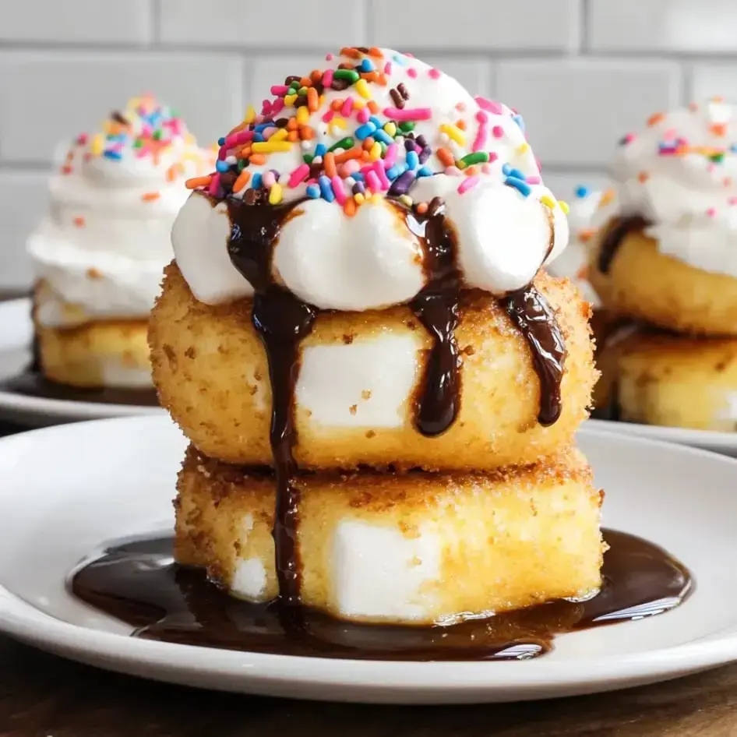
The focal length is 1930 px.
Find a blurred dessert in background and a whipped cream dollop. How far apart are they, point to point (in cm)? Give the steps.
Blurred dessert in background: at (109, 245), depth: about 63.5 cm
Whipped cream dollop: at (374, 188), depth: about 37.6 cm
Offset in the image plane: about 8.6 cm
Depth offset = 63.5 - 37.6 = 25.9 cm
Distance = sqrt(offset in the image plane^2 + depth offset^2) = sqrt(8.6^2 + 25.9^2) = 27.3 cm
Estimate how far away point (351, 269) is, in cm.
37.2
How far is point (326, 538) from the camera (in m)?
0.384
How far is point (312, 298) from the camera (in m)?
0.374
